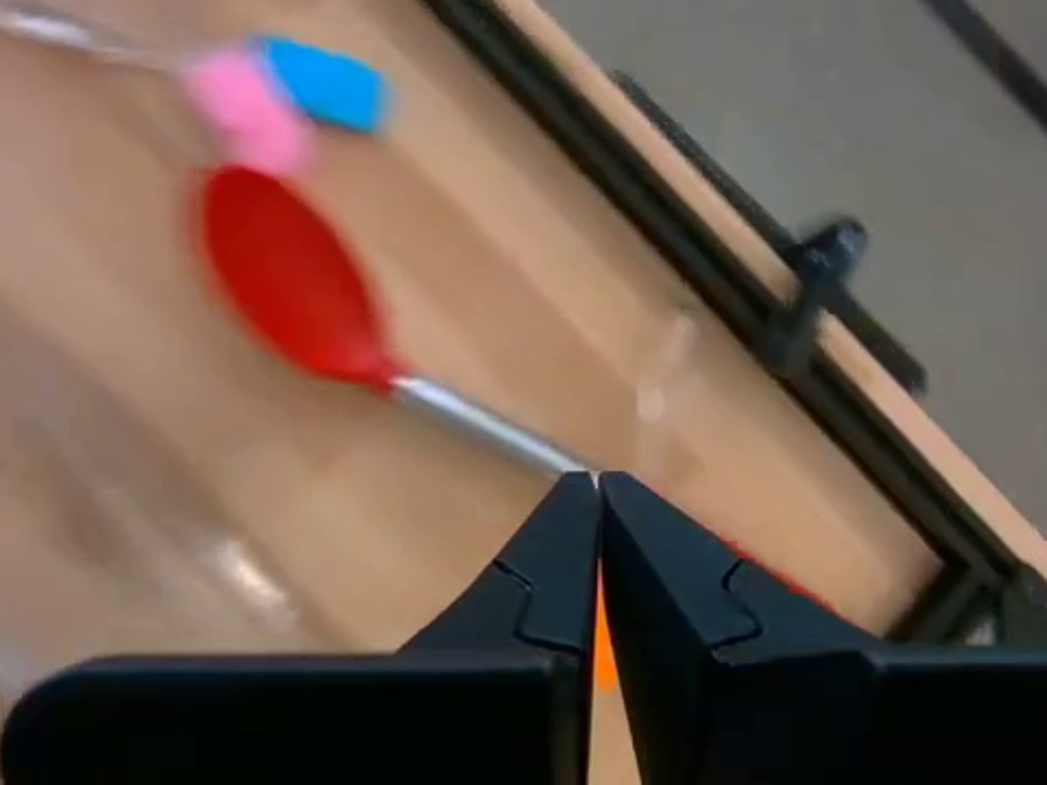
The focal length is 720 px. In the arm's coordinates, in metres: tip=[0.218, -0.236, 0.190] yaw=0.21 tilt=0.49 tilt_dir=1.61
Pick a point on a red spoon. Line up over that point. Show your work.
Red spoon: pixel (291, 280)
Spot straight below the gripper: (523, 490)
Gap right in the image ≈ -0.094 m
Gap up in the image ≈ 0.081 m
Image right, in the arm's axes = (cos(yaw), sin(yaw)) = (cos(0.21), sin(0.21)) = (0.978, 0.208)
Image up, in the arm's axes = (-sin(yaw), cos(yaw)) = (-0.208, 0.978)
Move = gap right · image right + gap up · image up = -0.094 · (0.978, 0.208) + 0.081 · (-0.208, 0.978) = (-0.109, 0.060) m
New position = tip + move = (0.218, -0.236) + (-0.109, 0.060) = (0.109, -0.176) m
Distance to move = √((-0.109)² + 0.060²) = 0.124 m
Lined up already (within 0.02 m)? 0.124 ≥ 0.02, so no
